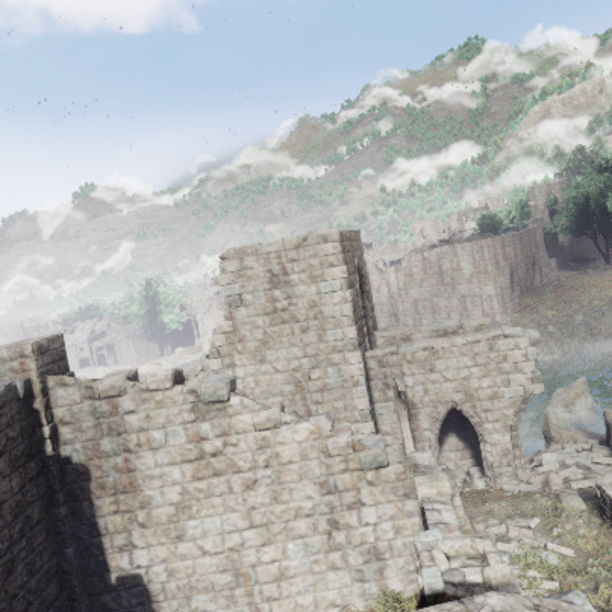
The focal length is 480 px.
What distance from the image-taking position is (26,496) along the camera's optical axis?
39.8 ft

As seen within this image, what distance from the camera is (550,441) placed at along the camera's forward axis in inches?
778

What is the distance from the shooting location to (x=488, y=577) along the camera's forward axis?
7.39 meters

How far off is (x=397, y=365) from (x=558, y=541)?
23.4 feet

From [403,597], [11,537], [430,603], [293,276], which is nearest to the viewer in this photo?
[430,603]

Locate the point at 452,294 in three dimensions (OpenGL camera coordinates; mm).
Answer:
(13558, 1078, -43259)

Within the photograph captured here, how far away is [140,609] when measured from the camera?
520 inches

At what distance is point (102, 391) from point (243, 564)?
5.51 meters

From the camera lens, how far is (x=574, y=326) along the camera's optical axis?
125 feet

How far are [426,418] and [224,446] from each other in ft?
26.5

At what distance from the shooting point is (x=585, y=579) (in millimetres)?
11189

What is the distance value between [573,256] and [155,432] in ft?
209

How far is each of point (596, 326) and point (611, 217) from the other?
1777 cm

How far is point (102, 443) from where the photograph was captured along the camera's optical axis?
42.1 ft

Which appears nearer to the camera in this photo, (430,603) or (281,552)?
(430,603)

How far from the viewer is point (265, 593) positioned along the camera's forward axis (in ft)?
42.2

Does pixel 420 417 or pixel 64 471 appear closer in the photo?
pixel 64 471

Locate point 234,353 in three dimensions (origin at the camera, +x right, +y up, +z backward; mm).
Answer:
(-2418, -1626, -17641)

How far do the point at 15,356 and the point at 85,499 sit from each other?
387 centimetres

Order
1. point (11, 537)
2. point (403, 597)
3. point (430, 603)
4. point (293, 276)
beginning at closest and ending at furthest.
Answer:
point (430, 603)
point (11, 537)
point (403, 597)
point (293, 276)

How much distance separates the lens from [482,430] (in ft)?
55.8

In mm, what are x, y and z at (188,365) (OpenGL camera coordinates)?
(-4419, -2255, -19709)

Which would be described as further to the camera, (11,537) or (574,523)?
(574,523)
